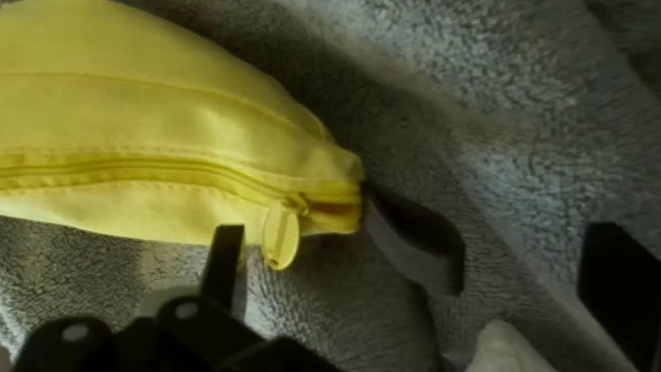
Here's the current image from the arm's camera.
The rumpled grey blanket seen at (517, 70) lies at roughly 15.8 cm from the camera.
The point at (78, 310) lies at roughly 25.7 cm from the camera.
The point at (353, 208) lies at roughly 17.6 cm from the camera.
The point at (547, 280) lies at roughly 19.1 cm from the camera.
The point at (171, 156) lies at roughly 18.6 cm from the camera.
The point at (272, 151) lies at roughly 17.7 cm from the camera.
